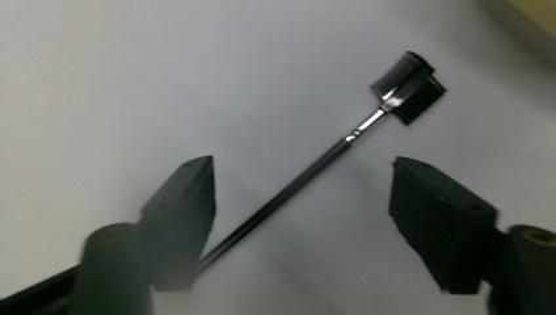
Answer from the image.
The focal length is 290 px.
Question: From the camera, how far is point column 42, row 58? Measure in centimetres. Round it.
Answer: It's roughly 17 cm from the lens.

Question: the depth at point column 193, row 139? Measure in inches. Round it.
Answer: I'd say 6 in.

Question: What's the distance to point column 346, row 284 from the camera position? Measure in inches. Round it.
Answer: I'd estimate 5 in.

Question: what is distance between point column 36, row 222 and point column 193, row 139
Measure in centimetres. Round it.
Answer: Roughly 12 cm.

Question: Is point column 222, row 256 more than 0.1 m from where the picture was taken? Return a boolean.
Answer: True

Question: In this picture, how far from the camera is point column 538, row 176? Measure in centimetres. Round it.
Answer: Close to 12 cm.

